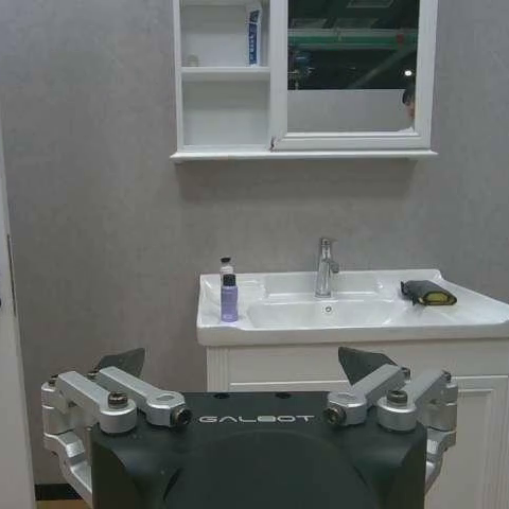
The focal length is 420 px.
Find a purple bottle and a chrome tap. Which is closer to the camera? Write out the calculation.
Purple bottle: at (230, 291), depth ≈ 104.5 cm
Chrome tap: at (329, 267), depth ≈ 128.1 cm
Compare the depths: 104.5 < 128.1
Answer: purple bottle
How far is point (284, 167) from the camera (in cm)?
130.3
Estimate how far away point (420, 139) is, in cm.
120.2
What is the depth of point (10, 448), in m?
0.846
